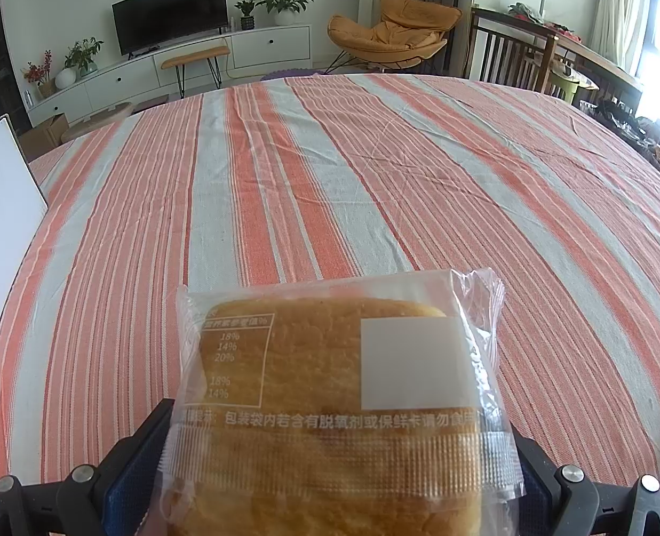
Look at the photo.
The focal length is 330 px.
- Can the camera see the bread right now? (yes/no)
= yes
